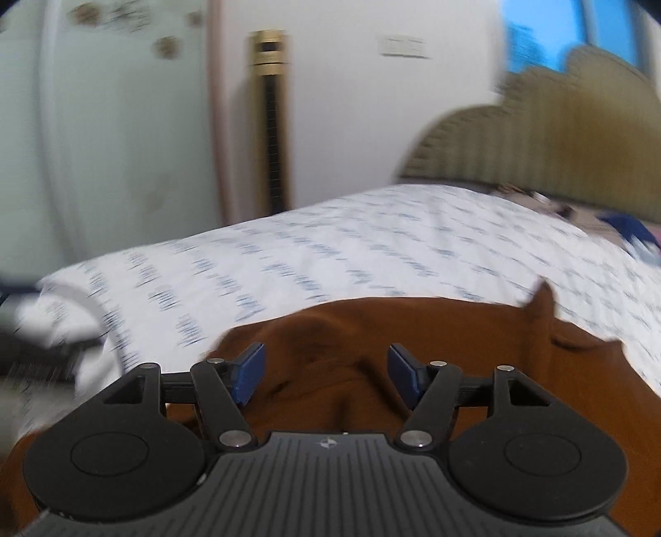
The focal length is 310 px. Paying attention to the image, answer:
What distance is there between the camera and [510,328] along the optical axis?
0.276 metres

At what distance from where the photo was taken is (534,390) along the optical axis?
70 mm

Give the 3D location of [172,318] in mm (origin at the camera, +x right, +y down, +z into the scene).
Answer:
(-164, 43, 297)

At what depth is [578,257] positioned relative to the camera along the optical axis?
1.356ft

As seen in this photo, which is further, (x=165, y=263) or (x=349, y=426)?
(x=165, y=263)

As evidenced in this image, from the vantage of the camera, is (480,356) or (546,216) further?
(546,216)

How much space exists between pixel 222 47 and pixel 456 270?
1.248 m

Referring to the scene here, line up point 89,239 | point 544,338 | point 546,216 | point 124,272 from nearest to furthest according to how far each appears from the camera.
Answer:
point 544,338, point 124,272, point 546,216, point 89,239

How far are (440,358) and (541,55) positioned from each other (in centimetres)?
137.9

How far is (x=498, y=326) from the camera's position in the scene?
11.09 inches

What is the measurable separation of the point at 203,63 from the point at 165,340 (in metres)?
1.146

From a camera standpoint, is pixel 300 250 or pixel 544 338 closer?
pixel 544 338

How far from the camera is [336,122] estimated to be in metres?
1.082

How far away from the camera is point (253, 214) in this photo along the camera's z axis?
4.315 feet

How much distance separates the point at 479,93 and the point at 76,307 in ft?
4.374

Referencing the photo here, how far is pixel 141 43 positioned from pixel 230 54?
46.6 cm

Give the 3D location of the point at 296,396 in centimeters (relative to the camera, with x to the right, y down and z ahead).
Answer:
(-2.3, 8.9, 21.9)

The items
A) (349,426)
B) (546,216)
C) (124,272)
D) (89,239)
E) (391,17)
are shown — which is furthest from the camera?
(391,17)

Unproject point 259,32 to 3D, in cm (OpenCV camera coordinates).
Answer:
(-21.6, -78.1, 73.3)

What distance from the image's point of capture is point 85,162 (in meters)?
0.530

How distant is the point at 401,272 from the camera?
37.7cm

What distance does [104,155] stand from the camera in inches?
23.15

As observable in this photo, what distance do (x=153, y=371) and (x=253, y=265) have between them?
0.304 metres
